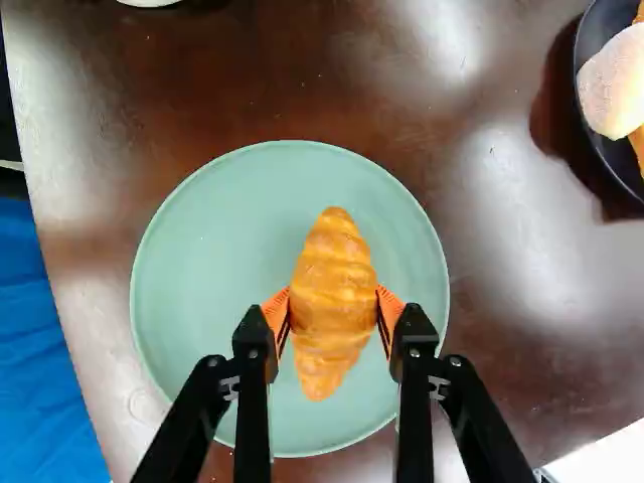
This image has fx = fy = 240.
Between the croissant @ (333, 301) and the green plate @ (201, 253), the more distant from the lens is the green plate.
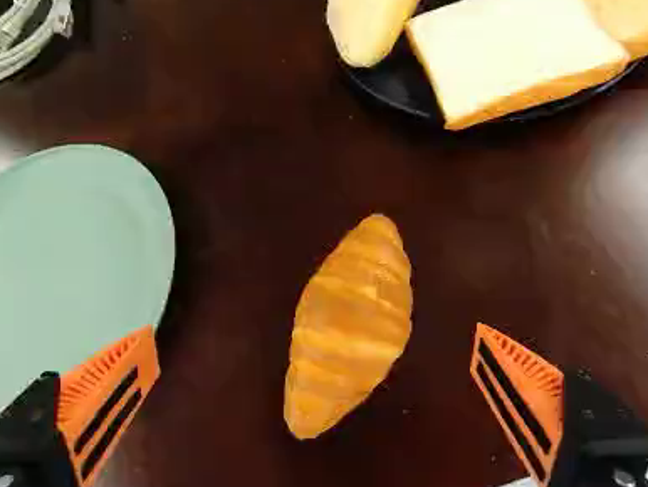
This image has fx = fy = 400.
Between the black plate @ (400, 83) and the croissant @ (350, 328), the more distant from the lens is the black plate.
